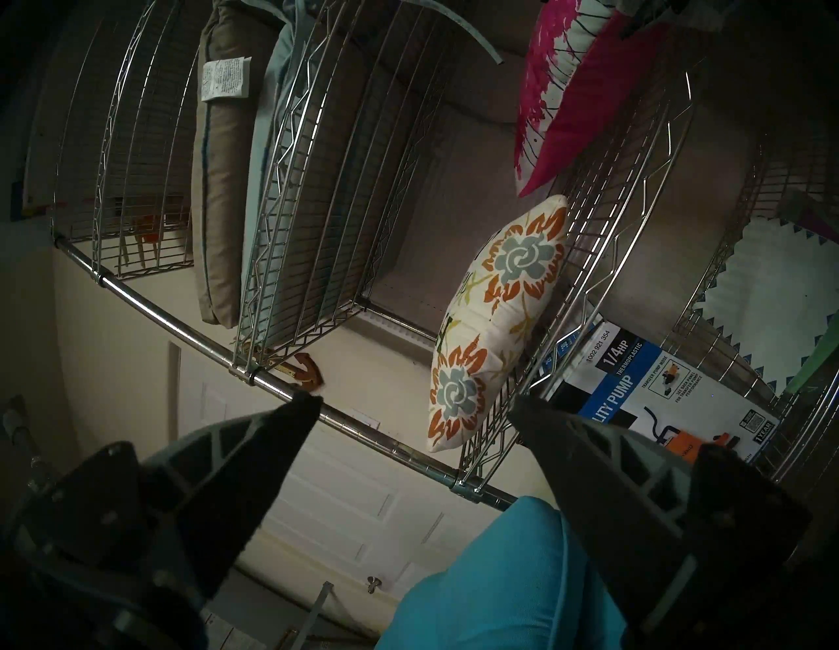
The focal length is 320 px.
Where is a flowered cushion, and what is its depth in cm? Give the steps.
Location: (499, 301)
Opposite edges: (427, 443), (552, 196)
Span in pixels = sqrt((552 - 427)^2 + (443 - 196)^2) = 277 px
True span ≈ 31.1 cm
Distance = focal length * true span / span in pixels = 320 * 31.1 / 277 = 35.9 cm
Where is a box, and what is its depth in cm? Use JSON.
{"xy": [621, 382], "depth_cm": 35.8}
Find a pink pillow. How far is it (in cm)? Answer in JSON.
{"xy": [584, 71], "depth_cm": 33.9}
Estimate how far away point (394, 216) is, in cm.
76.3
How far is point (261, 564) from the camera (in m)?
1.478
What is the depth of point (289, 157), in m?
0.349
